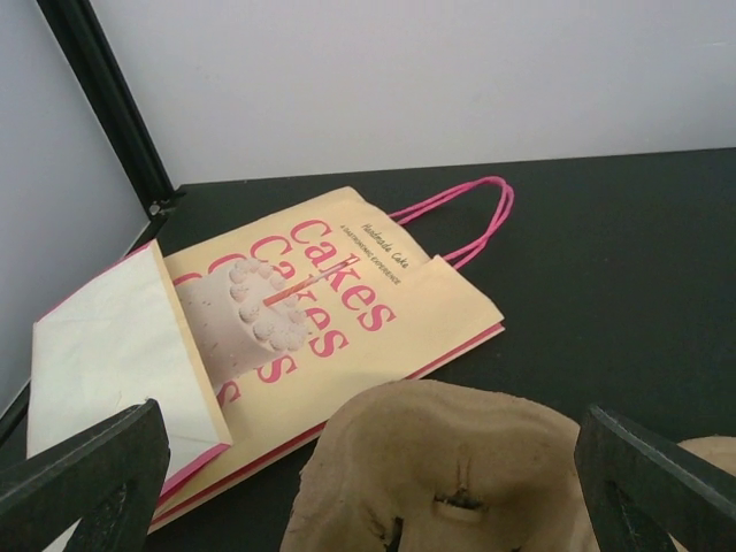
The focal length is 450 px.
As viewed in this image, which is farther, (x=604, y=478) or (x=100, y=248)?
(x=100, y=248)

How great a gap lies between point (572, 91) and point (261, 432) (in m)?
0.40

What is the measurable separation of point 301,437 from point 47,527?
17.5 centimetres

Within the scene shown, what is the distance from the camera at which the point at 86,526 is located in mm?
80

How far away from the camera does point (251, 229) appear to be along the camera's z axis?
0.37m

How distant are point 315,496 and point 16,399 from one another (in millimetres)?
270

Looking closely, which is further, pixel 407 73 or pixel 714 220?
pixel 407 73

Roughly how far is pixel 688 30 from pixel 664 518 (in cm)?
45.8

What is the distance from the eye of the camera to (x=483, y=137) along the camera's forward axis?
1.491 ft

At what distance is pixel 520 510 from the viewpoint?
173mm

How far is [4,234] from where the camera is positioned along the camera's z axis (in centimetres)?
33.9

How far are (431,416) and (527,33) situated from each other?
361mm

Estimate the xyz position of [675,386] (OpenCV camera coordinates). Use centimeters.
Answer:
(16.1, 5.7, 23.5)

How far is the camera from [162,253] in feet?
1.29

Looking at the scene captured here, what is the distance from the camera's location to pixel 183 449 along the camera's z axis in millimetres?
211

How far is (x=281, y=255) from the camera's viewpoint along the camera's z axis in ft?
1.12

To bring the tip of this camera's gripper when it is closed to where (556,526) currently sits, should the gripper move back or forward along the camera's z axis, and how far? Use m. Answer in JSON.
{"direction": "forward", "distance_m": 0.053}

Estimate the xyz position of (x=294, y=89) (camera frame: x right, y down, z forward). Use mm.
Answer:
(-72, -185, 437)

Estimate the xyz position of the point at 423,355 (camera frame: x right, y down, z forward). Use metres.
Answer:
(0.031, 0.044, 0.261)

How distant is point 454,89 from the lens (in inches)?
16.75

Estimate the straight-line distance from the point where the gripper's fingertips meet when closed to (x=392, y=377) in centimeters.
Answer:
15.8

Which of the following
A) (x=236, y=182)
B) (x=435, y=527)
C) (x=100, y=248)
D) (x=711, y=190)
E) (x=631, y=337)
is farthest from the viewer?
(x=236, y=182)

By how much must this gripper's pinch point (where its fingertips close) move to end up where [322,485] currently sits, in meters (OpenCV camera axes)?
(-0.017, 0.040, 0.063)

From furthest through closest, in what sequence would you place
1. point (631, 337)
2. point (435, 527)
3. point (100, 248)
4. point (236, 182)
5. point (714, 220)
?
point (236, 182), point (100, 248), point (714, 220), point (631, 337), point (435, 527)

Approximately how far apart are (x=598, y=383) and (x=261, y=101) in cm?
38.8

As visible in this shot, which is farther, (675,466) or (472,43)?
(472,43)

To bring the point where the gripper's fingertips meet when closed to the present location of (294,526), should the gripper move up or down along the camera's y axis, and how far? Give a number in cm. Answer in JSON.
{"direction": "down", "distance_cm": 4.9}
